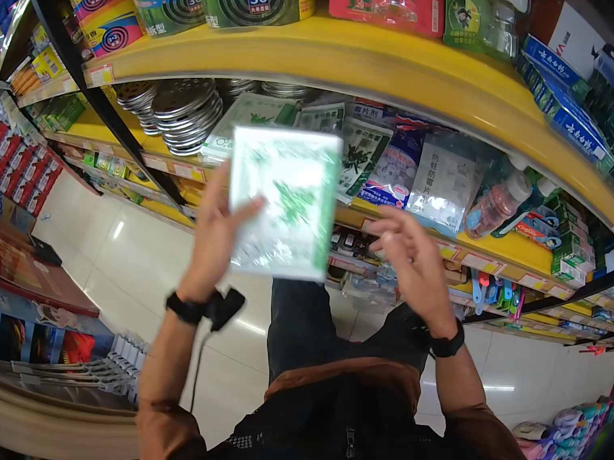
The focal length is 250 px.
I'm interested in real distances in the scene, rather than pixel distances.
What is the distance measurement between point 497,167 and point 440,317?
0.282m

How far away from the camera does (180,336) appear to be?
10.44 inches

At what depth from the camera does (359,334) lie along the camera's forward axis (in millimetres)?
984

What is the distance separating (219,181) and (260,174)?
0.052 meters

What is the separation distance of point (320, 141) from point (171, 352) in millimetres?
329

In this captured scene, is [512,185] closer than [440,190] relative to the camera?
Yes

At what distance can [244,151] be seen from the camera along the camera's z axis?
27.9 cm

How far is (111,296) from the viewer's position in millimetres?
1028

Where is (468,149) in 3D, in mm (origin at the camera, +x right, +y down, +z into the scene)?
(301, -144, 368)

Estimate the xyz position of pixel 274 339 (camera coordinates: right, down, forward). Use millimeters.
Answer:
(-71, 248, 515)

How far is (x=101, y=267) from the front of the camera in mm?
1125

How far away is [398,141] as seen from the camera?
41.1cm

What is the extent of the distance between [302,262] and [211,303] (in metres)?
0.133

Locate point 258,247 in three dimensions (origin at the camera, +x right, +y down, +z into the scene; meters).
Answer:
(-0.062, 0.023, 0.313)

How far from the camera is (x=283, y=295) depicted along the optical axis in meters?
0.580

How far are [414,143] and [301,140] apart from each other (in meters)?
0.245

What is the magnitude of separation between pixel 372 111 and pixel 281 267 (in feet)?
1.134

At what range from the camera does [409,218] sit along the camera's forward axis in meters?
0.291

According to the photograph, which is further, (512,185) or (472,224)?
(472,224)

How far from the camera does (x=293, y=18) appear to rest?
0.190m
